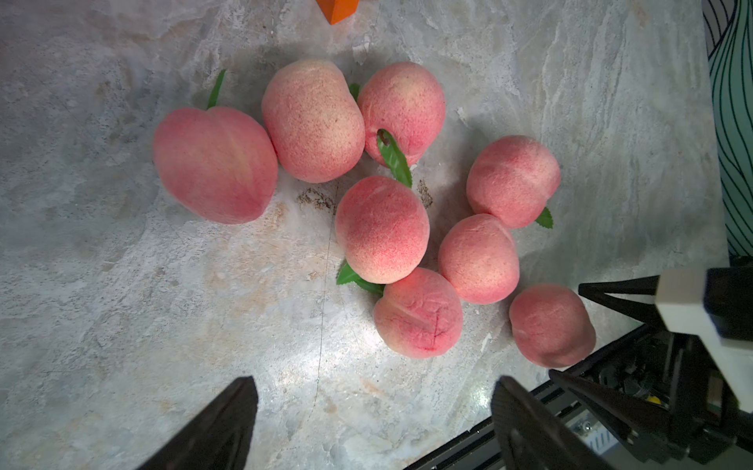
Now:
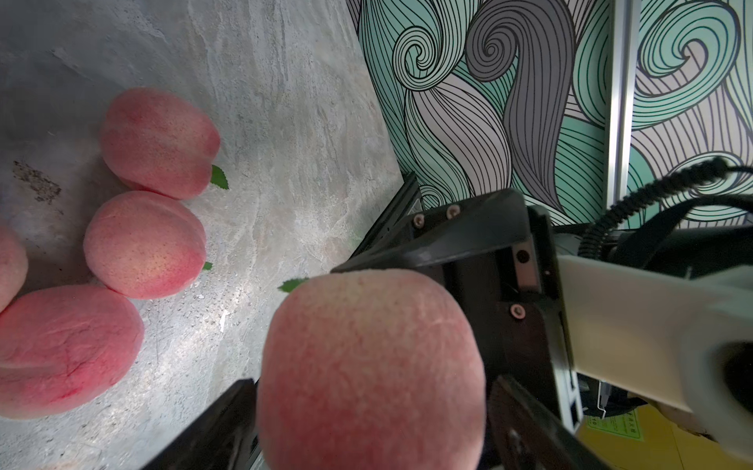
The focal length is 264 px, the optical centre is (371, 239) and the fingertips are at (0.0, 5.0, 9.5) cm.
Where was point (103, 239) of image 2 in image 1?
[465, 245]
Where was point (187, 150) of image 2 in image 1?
[538, 189]
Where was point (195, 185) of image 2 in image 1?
[527, 219]
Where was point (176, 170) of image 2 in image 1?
[524, 204]
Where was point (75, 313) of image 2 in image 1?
[443, 293]
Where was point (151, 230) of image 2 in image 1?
[499, 249]
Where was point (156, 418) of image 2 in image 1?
[422, 395]
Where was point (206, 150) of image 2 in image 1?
[549, 191]
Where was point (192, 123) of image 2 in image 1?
[550, 166]
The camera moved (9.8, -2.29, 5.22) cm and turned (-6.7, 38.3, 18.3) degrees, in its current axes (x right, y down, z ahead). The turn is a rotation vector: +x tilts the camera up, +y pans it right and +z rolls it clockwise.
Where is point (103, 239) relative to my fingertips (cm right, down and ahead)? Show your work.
Match in image 1: (465, 245)
Lens distortion: small
With the camera's turn undone = (465, 245) rotated by (6.7, -38.3, -18.3) degrees = (276, 213)
Shift in x = 276 - 103 = 173 px
Pixels from centre = 276 - 371 = -95 px
Depth = (focal length * move right - pixels from centre * move ahead) / shift = (264 * 9.8 - (-95) * 5.22) / 173 = (2587.2 - (-495.9)) / 173 = 3083.1 / 173 = 17.8 cm
Right of the camera = (x - centre x) * depth / focal length = (103 - 371) * 17.8 / 264 = -18.1 cm
Down from the camera = (y - centre y) * depth / focal length = (239 - 239) * 17.8 / 264 = 0.0 cm
From the fingertips = (right, down, depth) - fingertips = (-18.1, 0.0, 17.8) - (0.0, 5.0, 9.5) = (-18.1, -5.0, 8.3) cm
If I closed now, would that point be between the fingertips? no
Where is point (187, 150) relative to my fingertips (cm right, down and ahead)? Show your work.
Match in image 1: (538, 189)
Lens distortion: small
With the camera's turn undone = (538, 189) rotated by (6.7, -38.3, -18.3) degrees = (322, 146)
Shift in x = 322 - 187 = 135 px
Pixels from centre = 322 - 371 = -49 px
Depth = (focal length * move right - pixels from centre * move ahead) / shift = (264 * 9.8 - (-49) * 5.22) / 135 = (2587.2 - (-255.78)) / 135 = 2842.98 / 135 = 21.1 cm
Right of the camera: about -14.7 cm
Down from the camera: about -6.7 cm
From the fingertips = (right, down, depth) - fingertips = (-14.7, -6.7, 21.1) - (0.0, 5.0, 9.5) = (-14.7, -11.7, 11.6) cm
If I closed now, would that point be between the fingertips? no
